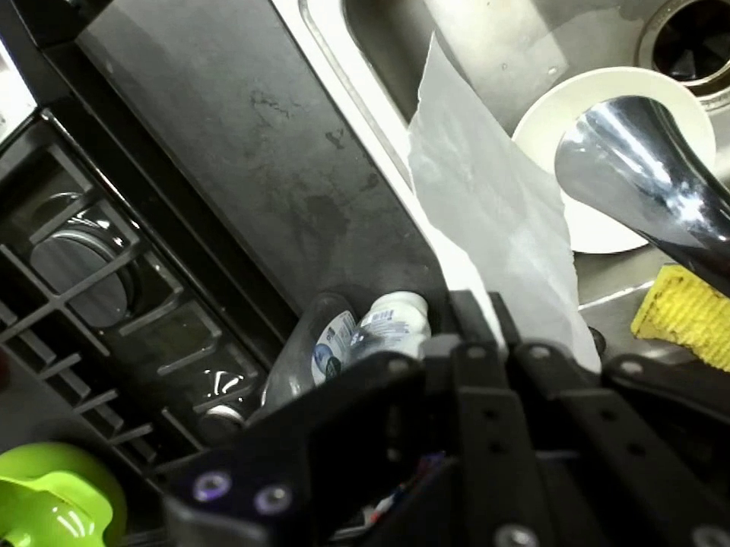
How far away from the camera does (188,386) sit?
0.613 m

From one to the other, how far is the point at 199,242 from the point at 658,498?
52.8 cm

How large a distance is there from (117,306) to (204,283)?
0.103 m

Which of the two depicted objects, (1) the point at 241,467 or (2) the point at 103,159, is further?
(2) the point at 103,159

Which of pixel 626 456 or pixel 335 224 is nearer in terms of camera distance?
pixel 626 456

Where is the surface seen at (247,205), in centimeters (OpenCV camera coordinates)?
(-11.8, -6.8, 56.2)

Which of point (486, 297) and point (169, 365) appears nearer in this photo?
point (486, 297)

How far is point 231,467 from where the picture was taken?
9.0cm

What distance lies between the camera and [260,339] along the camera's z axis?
0.570 metres

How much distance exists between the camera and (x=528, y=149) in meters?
0.526

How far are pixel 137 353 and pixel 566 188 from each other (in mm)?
491

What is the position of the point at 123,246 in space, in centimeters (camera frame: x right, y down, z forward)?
(-22.4, -2.5, 52.3)

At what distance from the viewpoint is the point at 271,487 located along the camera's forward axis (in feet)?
0.285

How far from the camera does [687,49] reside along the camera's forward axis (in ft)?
1.780

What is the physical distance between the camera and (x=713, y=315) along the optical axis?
464 mm

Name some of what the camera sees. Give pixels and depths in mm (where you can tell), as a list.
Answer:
- towel (492, 197)
- chrome faucet (665, 182): 264 mm

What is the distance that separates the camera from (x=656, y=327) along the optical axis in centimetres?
48.8

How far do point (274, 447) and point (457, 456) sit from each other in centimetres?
3.1
